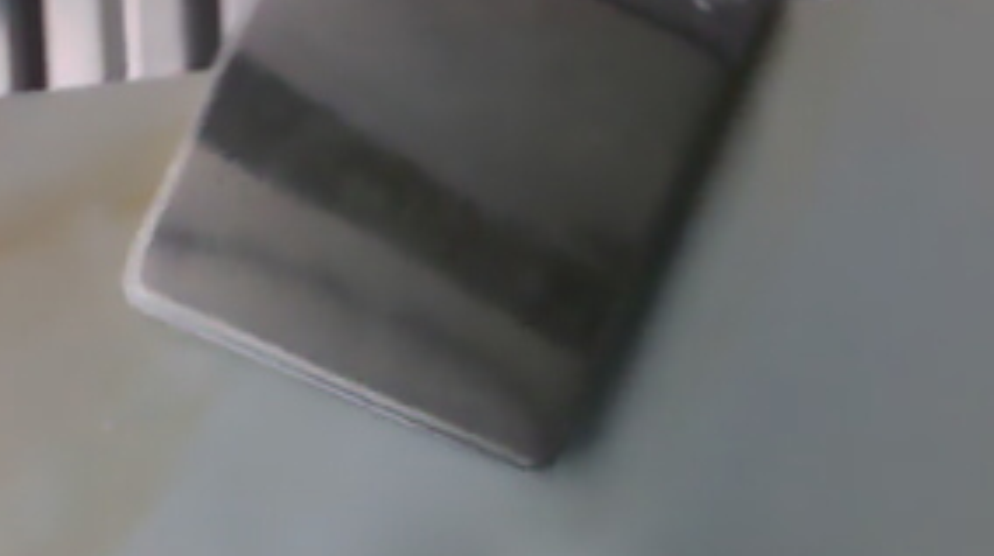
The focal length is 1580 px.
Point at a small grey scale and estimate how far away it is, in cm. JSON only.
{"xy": [439, 169], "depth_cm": 34.4}
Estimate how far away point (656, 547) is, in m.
0.358
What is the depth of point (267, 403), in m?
0.357
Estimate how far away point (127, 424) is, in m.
0.357
